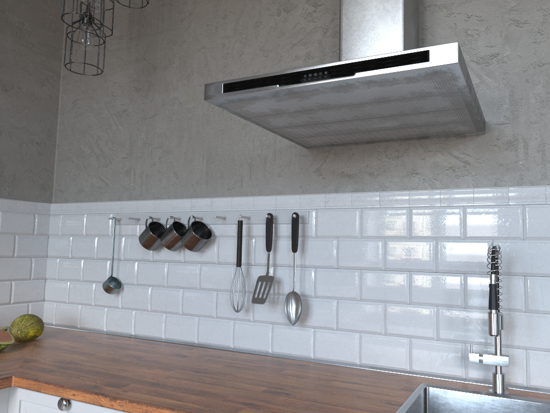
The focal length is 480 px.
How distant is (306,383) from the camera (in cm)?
155

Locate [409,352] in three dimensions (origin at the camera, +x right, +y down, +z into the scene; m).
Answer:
(0.41, 0.53, 1.73)

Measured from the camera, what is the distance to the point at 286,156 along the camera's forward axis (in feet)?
6.80

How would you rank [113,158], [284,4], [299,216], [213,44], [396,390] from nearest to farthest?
1. [396,390]
2. [299,216]
3. [284,4]
4. [213,44]
5. [113,158]

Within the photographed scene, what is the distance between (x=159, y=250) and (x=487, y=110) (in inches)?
61.6

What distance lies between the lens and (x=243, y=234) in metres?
2.08

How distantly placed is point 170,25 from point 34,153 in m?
1.04

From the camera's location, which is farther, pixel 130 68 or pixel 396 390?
pixel 130 68

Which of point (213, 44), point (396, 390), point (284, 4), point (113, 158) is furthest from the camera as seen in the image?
point (113, 158)

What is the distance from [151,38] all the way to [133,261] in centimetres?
116

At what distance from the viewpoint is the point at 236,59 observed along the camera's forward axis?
2.24m

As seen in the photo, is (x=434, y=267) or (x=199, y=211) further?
(x=199, y=211)

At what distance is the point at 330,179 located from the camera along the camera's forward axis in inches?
77.5

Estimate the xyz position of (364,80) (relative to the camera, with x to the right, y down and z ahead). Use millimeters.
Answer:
(176, -318, 1205)

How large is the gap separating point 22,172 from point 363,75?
215 cm

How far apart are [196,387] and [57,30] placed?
231 centimetres

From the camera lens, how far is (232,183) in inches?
86.0

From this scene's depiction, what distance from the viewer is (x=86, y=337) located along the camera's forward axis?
2.24 m

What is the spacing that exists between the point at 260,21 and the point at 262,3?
84mm

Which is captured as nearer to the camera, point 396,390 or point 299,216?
point 396,390

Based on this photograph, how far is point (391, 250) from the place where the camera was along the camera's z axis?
1784 mm

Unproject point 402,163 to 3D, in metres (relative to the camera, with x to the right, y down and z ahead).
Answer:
(0.41, -0.17, 1.84)

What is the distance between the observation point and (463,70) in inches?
45.4
